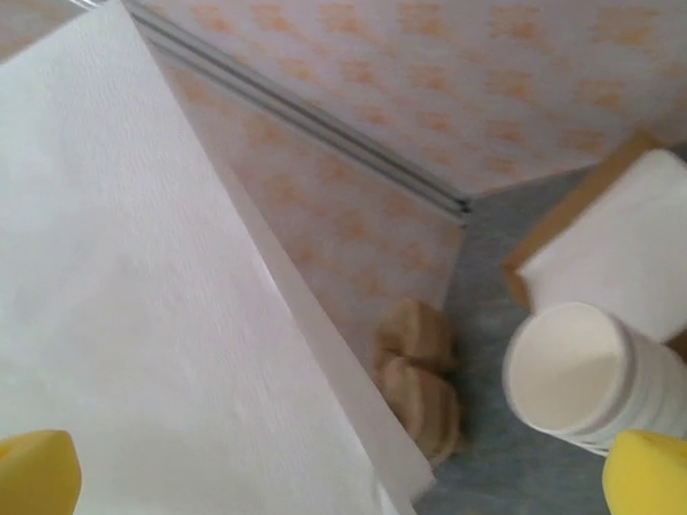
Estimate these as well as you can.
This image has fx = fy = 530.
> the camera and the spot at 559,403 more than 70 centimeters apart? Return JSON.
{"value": false}
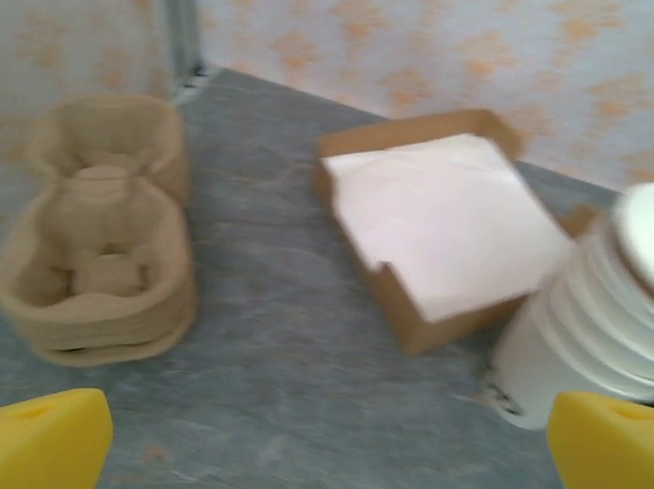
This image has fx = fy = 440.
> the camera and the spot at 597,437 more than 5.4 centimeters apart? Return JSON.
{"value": true}
